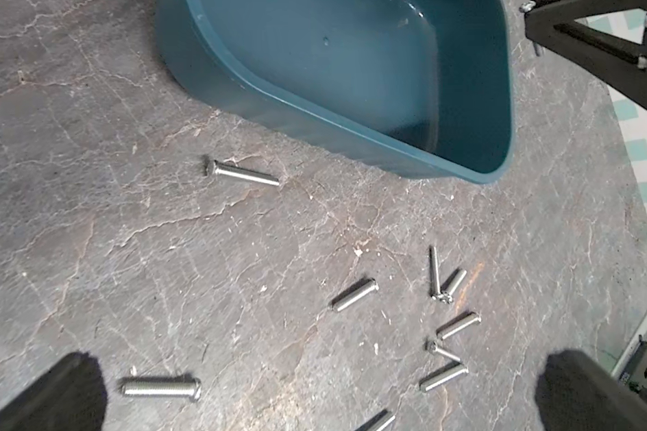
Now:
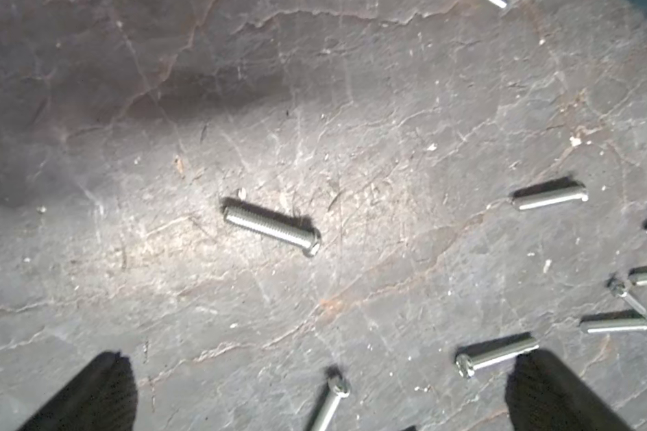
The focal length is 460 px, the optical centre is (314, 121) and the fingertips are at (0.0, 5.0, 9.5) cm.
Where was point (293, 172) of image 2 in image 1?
[168, 340]
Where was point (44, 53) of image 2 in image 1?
out of view
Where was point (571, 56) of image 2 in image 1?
[333, 200]
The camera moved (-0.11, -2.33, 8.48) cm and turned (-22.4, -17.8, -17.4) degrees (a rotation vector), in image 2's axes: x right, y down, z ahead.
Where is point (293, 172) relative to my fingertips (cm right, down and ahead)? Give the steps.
Same point in image 1: (168, 340)
Lens distortion: small, but non-square pixels can throw off triangulation
Estimated depth ≈ 14.9 cm
Right of the camera = (x - centre x) × depth / focal length = (293 - 314) × 14.9 / 460 = -0.7 cm
Down from the camera = (y - centre y) × depth / focal length = (172 - 121) × 14.9 / 460 = 1.7 cm
From the fingertips = (right, down, depth) - fingertips = (-0.7, 1.7, 14.9) - (0.0, 5.0, 9.5) = (-0.7, -3.3, 5.4) cm
If I closed now, would that point be between the fingertips? no
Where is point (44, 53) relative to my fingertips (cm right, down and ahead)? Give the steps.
Same point in image 1: out of view, so can't triangulate
Estimated depth ≈ 11.6 cm
Right of the camera = (x - centre x) × depth / focal length = (44 - 314) × 11.6 / 460 = -6.8 cm
Down from the camera = (y - centre y) × depth / focal length = (53 - 121) × 11.6 / 460 = -1.7 cm
From the fingertips = (right, down, depth) - fingertips = (-6.8, -1.7, 11.6) - (0.0, 5.0, 9.5) = (-6.8, -6.7, 2.1) cm
If I closed now, would that point be between the fingertips? no
